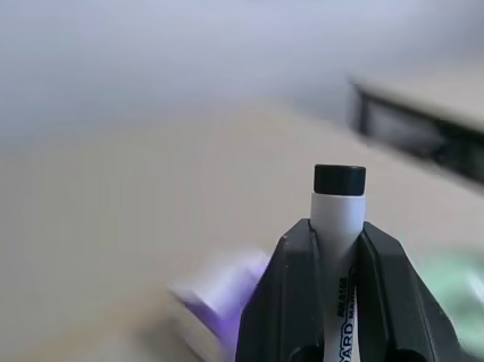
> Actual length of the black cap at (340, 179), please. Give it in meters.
Probably 0.014 meters.
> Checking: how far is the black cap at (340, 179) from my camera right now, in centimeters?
11.7 centimeters.
